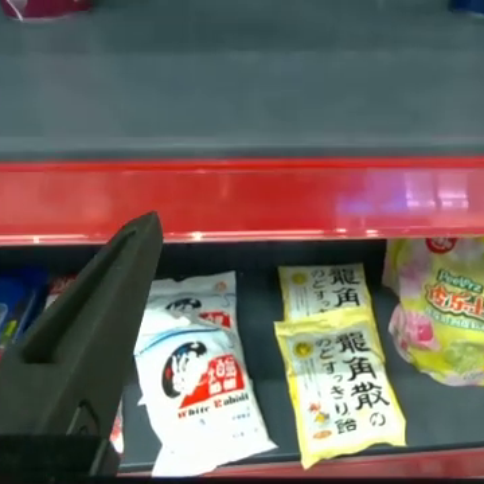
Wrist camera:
Prompt: What's the yellow bag @ (348, 414)'s width? Use millimeters.
Response: 105 millimeters.

